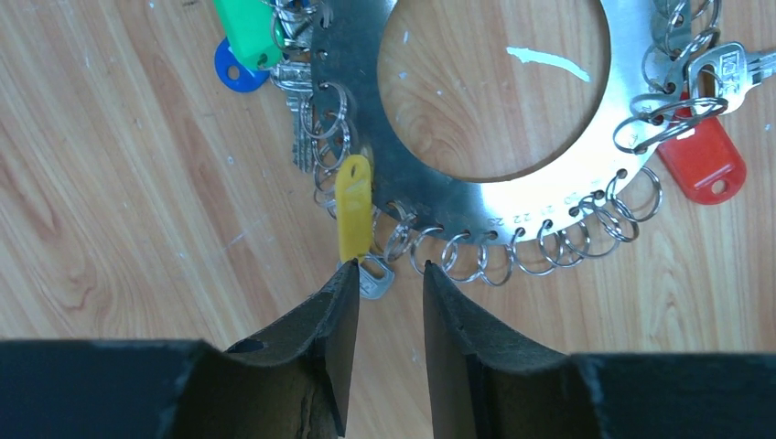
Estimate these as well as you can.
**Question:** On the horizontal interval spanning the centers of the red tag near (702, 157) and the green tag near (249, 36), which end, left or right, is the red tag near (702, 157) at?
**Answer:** Right.

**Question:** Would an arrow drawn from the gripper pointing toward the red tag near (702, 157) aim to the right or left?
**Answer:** Right.

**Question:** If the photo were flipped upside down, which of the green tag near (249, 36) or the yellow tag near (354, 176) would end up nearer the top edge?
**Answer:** The yellow tag.

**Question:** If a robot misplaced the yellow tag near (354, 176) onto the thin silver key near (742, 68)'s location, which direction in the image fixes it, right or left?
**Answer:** Left.

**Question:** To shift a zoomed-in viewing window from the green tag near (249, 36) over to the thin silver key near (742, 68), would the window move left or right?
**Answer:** Right.

